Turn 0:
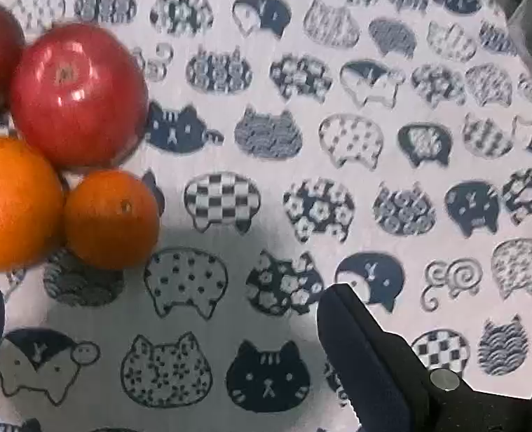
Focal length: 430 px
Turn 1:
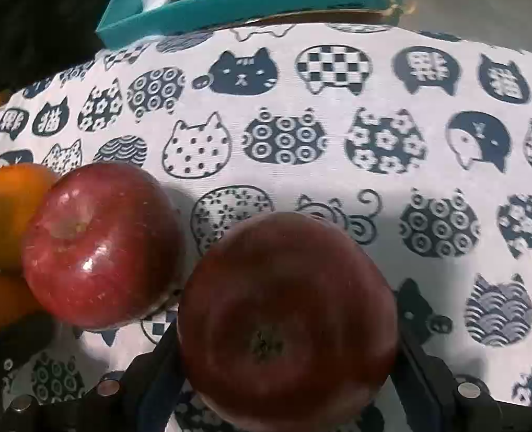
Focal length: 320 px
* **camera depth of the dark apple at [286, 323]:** 7 centimetres
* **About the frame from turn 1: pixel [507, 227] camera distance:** 13 centimetres
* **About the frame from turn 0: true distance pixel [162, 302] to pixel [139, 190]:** 6 centimetres
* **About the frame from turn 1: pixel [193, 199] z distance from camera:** 16 centimetres
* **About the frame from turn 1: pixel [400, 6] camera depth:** 28 centimetres
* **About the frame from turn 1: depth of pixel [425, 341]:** 12 centimetres
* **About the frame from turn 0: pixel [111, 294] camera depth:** 19 centimetres
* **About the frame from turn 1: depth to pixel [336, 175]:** 15 centimetres
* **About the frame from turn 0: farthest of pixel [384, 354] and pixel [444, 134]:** Pixel [444, 134]
